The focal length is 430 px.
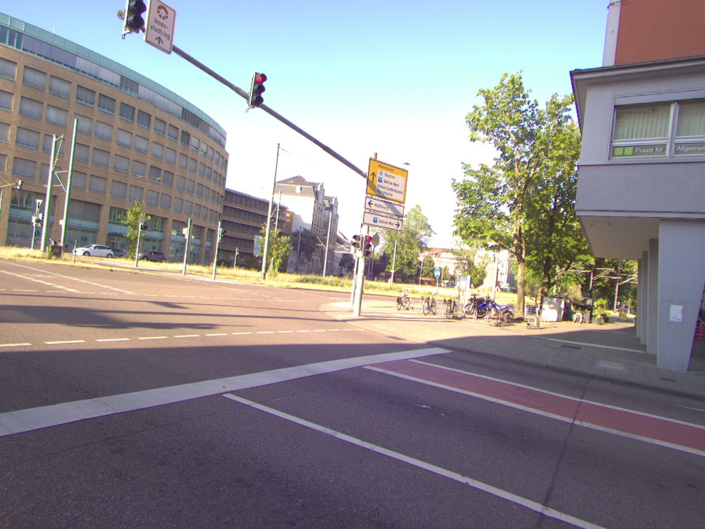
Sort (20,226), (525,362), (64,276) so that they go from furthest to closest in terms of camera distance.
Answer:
(20,226) > (64,276) > (525,362)

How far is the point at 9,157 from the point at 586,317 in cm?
6350

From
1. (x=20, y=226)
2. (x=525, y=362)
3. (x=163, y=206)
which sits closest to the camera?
(x=525, y=362)

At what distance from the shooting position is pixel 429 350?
11107mm

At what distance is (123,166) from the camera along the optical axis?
2468 inches

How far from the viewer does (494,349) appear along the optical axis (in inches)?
477

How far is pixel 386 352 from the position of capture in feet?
32.0

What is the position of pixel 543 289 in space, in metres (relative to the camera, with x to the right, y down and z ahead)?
(15.05, 1.93, 33.96)

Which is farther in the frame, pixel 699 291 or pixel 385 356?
pixel 699 291

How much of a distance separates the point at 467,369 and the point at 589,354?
6.49 metres

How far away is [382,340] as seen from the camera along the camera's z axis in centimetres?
1175

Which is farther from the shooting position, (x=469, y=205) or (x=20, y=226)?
(x=20, y=226)

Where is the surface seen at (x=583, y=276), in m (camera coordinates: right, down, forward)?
(39.09, 1.97, 72.91)

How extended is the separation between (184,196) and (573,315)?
62.1m

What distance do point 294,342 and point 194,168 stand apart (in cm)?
7354

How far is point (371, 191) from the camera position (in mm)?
16752

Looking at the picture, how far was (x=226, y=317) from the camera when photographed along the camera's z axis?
38.4 ft

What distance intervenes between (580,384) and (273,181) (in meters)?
32.2

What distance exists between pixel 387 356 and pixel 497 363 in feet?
10.6

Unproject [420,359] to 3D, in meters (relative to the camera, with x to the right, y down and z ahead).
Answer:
(1.48, 1.99, 9.36)

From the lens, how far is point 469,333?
50.4ft

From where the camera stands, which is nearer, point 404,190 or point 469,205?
point 404,190

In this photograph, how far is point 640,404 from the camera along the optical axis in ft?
25.5
